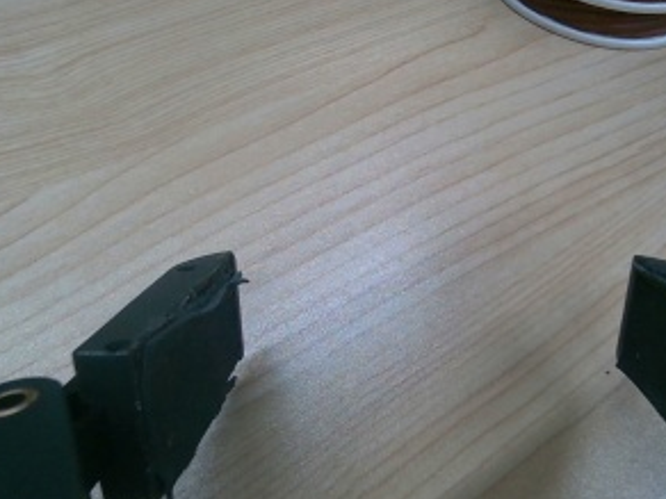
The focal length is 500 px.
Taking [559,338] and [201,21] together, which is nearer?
[559,338]

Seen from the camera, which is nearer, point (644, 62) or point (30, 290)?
point (30, 290)

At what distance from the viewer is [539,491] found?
9.4 centimetres

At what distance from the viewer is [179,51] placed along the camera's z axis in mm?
169

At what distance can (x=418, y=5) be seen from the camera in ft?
0.61

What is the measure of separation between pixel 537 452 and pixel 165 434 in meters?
0.07

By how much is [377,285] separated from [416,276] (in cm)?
1.0

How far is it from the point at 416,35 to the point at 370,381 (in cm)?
12.7

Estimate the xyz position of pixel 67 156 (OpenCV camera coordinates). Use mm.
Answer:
(-73, -26, 144)

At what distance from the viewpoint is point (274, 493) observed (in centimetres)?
9.6

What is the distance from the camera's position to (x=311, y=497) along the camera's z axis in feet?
0.31

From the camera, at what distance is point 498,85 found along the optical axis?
161 millimetres

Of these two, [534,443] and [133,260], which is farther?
[133,260]

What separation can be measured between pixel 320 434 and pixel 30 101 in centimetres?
13.1

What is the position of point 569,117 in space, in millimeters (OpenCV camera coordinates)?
(76, -43, 152)

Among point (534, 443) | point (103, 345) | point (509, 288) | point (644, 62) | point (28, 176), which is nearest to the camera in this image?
point (103, 345)

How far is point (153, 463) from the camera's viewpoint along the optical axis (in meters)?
0.07

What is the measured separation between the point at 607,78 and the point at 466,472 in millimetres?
142

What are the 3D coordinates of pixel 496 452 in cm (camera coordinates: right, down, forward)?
(3.4, 4.2, 9.8)

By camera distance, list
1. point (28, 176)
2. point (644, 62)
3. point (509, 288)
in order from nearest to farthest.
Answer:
point (509, 288) < point (28, 176) < point (644, 62)

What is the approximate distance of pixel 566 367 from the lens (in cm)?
10.7

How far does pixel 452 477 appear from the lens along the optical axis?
0.316 feet

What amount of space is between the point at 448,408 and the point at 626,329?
0.04 m
